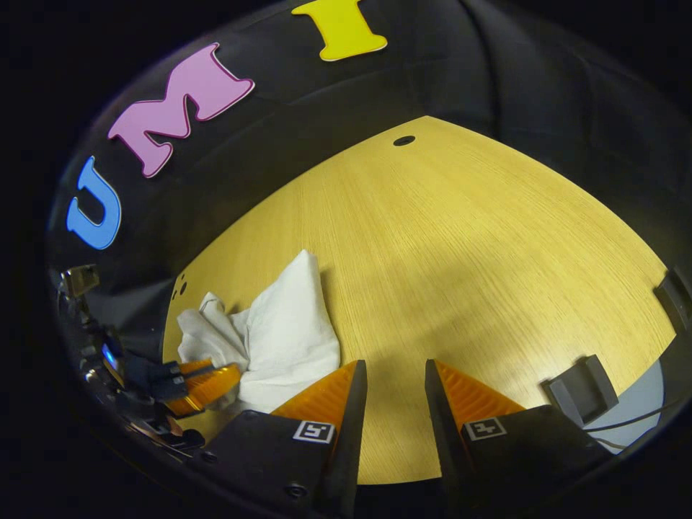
<question>Range to the trousers at column 282, row 331? Reply in plain English.</question>
<answer>27.3 cm.</answer>
<question>How far does the trousers at column 282, row 331 sit from pixel column 410, row 389? Reply in plain English.</question>
<answer>Roughly 17.1 cm in a straight line.</answer>
<question>Find the depth of pixel column 410, row 389. Reply in plain English.</question>
<answer>Pixel column 410, row 389 sits about 17.9 cm away.</answer>
<question>What distance separates pixel column 582, row 200 from pixel column 534, row 126? Reply in plain English.</question>
<answer>The distance is about 44.8 cm.</answer>
